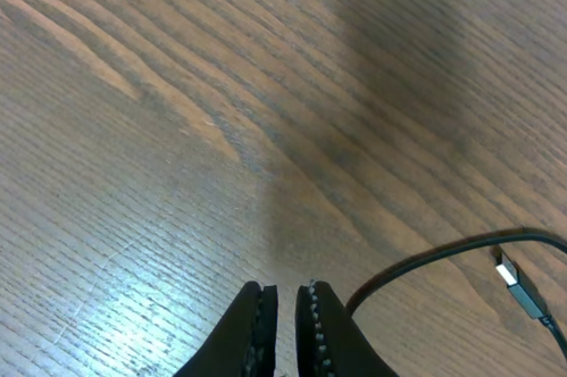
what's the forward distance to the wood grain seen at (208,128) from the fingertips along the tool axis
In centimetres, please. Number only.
10.7

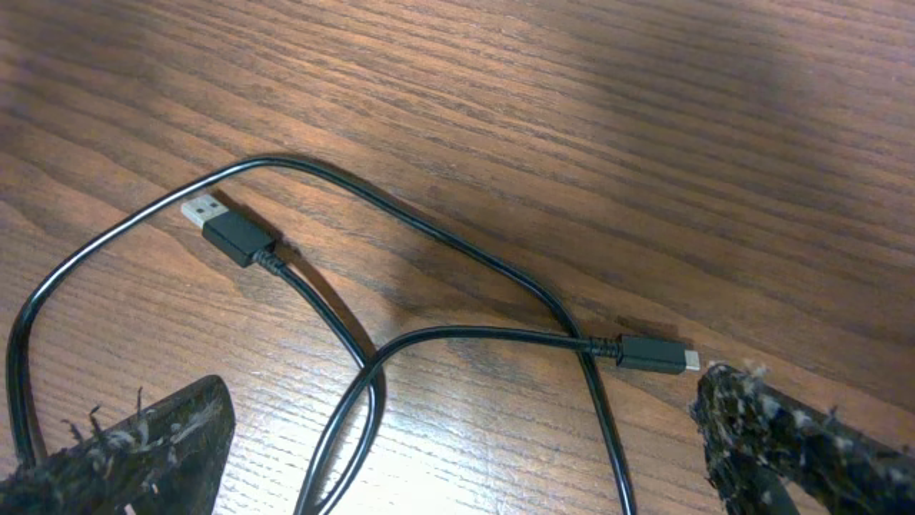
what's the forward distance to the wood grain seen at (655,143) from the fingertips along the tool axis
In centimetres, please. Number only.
10.1

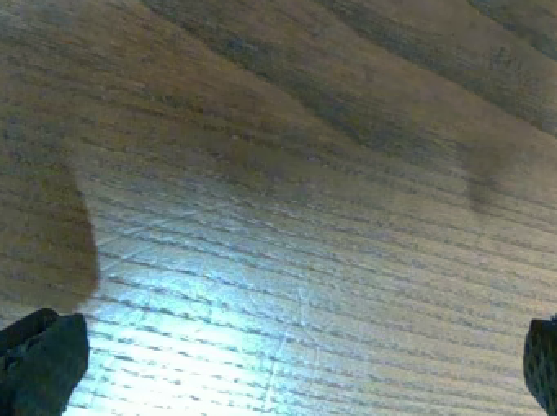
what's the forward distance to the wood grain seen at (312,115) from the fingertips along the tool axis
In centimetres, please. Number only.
3.0

